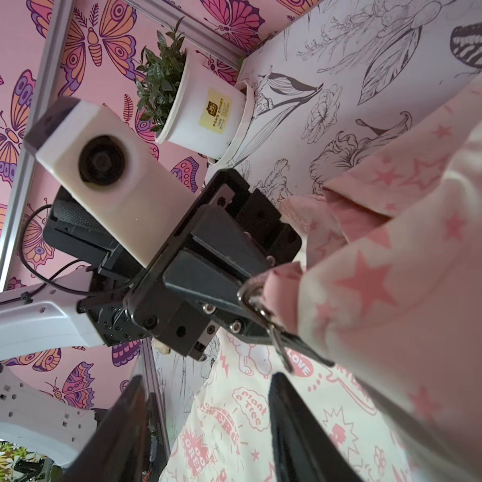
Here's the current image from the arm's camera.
Prompt: How much further along its pointing direction must the tool tip go to reach the level of the metal slider at pixel (x=252, y=288)? I need it in mm.
Response: 7 millimetres

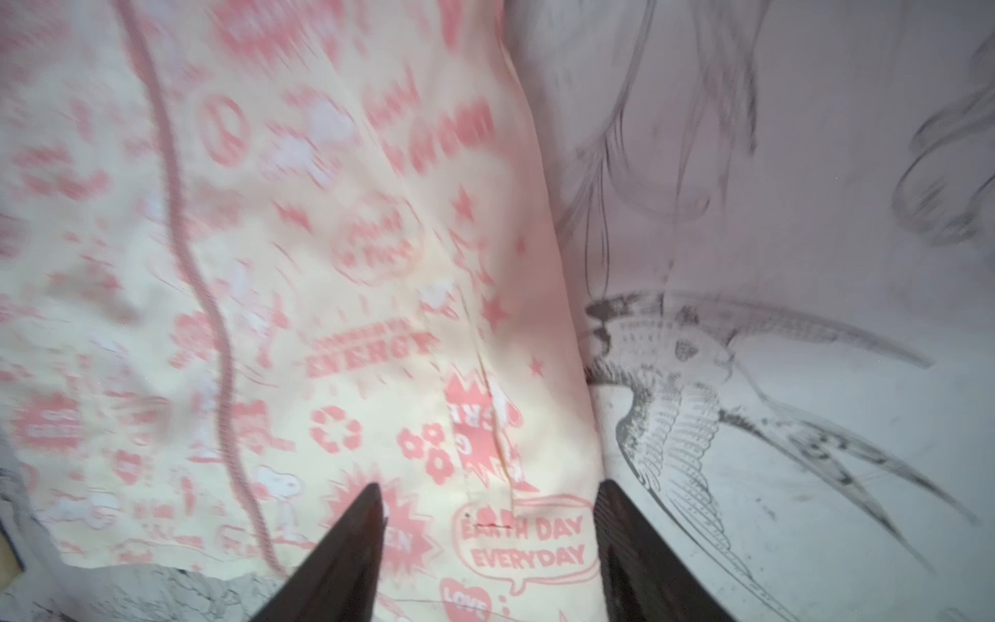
Prompt: How much further along its pointing direction must the tool tip go to reach the level of the pink peace sign at pixel (x=223, y=124)? I need it in mm.
Response: 133 millimetres

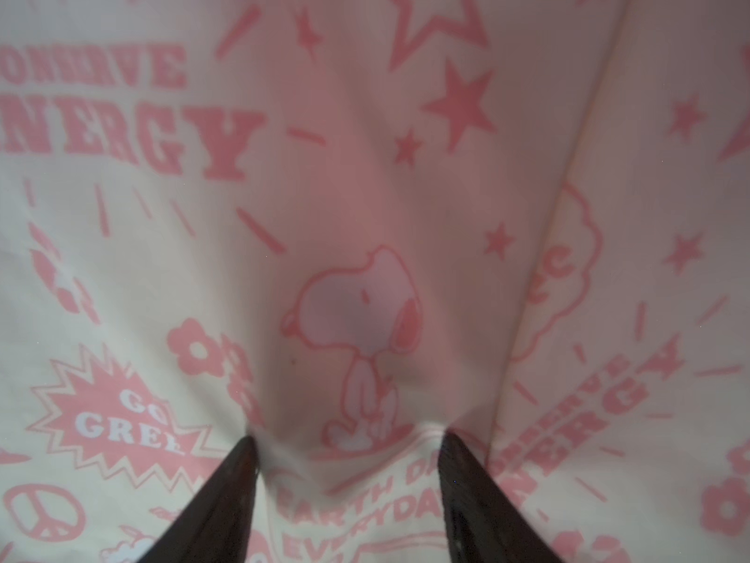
Prompt: How much further along its pointing direction must the tool tip go to reach the level of the pink peace sign at pixel (x=38, y=524)? I need it in mm.
Response: 5 millimetres

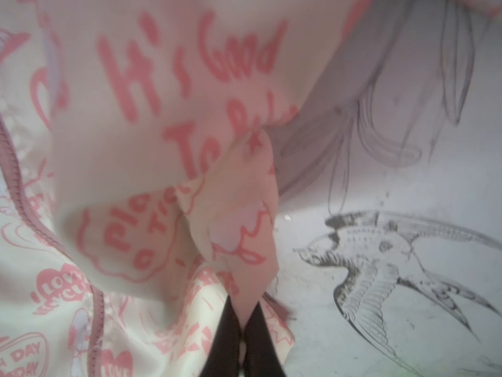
Prompt: How much further along its pointing direction must the tool tip go to reach the level of the pink zipper at pixel (x=10, y=170)? I need it in mm.
Response: 43 millimetres

